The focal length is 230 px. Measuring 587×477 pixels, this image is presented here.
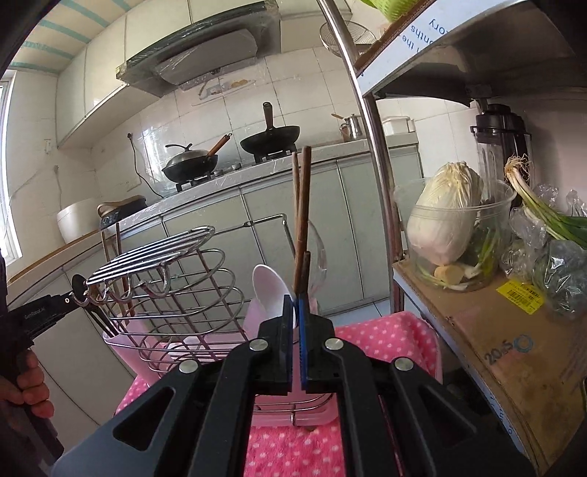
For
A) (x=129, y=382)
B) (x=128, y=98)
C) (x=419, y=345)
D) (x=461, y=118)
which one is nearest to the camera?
(x=419, y=345)

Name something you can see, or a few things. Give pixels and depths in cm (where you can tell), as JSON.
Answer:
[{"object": "pink cup", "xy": [253, 316]}, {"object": "dark brown chopstick", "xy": [305, 206]}, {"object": "cardboard box", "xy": [488, 330]}, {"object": "cabbage", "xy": [446, 213], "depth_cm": 27.1}, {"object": "white spoon", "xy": [270, 290]}]

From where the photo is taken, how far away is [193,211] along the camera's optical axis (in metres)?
0.87

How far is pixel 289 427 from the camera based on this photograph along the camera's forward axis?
0.671 ft

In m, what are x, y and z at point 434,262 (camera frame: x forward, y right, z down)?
(0.316, 0.225, 0.030)

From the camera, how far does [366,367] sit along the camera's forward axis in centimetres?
6.6

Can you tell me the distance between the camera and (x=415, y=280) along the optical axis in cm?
36.4

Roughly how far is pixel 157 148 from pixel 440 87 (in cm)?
161.5

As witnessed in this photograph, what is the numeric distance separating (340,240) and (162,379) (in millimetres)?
915

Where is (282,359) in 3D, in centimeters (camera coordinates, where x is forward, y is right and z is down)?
(7.8, -0.5, 4.4)

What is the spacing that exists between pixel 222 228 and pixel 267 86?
981 mm

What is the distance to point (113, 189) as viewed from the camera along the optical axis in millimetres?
1310

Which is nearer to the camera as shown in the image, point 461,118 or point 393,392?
point 393,392

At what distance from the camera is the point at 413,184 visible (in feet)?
1.31

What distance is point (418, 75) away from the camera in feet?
0.74

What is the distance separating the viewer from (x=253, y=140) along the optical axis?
97.3cm

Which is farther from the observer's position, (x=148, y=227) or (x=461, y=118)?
(x=148, y=227)

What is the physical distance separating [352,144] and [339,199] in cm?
22.9
